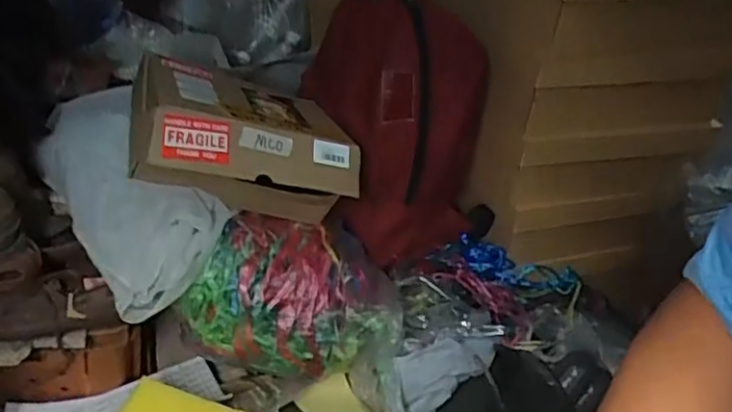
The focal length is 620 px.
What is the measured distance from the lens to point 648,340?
0.34m

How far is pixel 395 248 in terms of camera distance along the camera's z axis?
92.7cm

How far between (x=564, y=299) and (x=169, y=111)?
2.201 feet

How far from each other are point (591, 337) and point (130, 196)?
2.278ft

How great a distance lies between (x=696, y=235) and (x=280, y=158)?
1.913ft

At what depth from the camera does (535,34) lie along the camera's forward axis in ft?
2.67

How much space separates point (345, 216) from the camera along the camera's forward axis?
0.86 metres

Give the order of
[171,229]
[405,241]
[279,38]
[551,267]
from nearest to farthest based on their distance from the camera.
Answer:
[171,229] < [405,241] < [551,267] < [279,38]

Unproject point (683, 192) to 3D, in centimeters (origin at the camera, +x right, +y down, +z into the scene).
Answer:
(49.6, -2.2, 97.7)

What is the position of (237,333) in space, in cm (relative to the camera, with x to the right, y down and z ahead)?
(-16.4, 16.3, 79.6)

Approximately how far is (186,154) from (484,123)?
0.54 meters

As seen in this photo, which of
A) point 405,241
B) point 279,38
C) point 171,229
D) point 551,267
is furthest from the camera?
point 279,38

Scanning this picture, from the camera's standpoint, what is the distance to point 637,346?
34.6cm

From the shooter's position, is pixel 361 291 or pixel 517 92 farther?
pixel 517 92

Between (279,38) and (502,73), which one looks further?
(279,38)

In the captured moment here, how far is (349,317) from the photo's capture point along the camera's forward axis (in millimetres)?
805

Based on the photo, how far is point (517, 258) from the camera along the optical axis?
3.205 feet

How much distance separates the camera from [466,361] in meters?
0.89

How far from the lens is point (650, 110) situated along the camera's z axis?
0.86 metres

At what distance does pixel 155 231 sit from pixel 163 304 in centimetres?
8.8

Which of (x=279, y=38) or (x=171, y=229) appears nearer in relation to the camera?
(x=171, y=229)

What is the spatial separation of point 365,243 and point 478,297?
195 millimetres

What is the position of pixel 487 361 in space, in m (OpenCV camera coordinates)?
(0.178, 0.227, 0.911)
